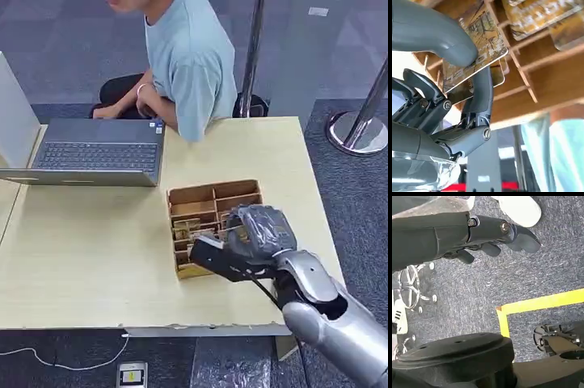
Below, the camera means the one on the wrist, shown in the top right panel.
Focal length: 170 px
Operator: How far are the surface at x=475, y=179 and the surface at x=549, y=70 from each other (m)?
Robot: 0.920
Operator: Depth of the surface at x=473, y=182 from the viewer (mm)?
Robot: 974
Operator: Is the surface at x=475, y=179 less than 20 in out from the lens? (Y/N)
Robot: N
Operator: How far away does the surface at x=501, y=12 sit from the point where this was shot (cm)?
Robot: 15.6
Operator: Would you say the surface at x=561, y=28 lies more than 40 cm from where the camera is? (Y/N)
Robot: N
